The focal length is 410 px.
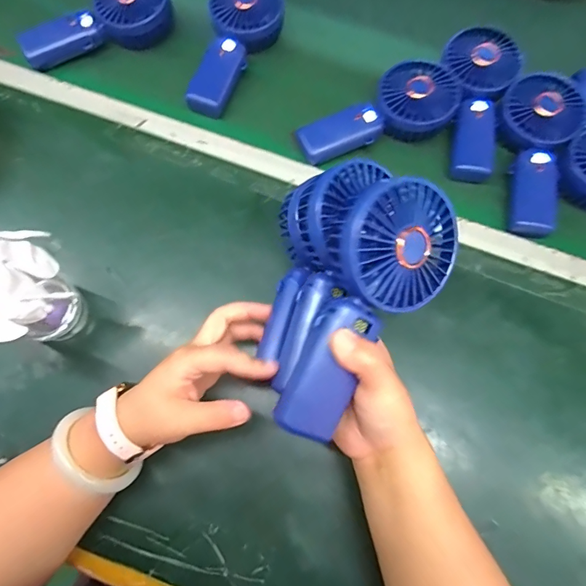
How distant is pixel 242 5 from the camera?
1.567 ft

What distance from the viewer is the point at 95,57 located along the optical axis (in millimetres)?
505

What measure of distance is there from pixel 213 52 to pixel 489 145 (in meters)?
0.330

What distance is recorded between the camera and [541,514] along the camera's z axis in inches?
13.93

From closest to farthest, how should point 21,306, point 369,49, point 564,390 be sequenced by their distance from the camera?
point 21,306 → point 564,390 → point 369,49

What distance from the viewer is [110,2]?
1.570ft

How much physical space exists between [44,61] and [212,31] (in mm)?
206

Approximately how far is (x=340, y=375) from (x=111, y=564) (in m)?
0.270

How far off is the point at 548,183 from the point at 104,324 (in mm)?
479

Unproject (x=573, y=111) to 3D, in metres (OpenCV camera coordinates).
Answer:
(0.296, -0.191, 0.428)

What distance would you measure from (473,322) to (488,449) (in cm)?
11.7

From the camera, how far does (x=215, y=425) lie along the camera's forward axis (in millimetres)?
296

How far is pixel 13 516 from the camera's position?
0.301 m

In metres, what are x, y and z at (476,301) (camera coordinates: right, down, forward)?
(0.183, 0.008, 0.403)

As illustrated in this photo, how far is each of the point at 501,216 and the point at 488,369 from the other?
0.185 meters

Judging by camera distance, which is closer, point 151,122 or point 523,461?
point 523,461

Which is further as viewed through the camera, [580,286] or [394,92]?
[394,92]

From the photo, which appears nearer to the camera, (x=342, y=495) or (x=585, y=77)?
(x=342, y=495)

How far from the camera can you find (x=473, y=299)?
0.403 meters

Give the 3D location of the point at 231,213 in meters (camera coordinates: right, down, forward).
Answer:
(-0.066, -0.085, 0.433)

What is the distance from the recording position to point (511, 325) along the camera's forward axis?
394 mm

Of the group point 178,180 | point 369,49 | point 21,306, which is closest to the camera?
point 21,306

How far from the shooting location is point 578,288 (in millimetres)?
404
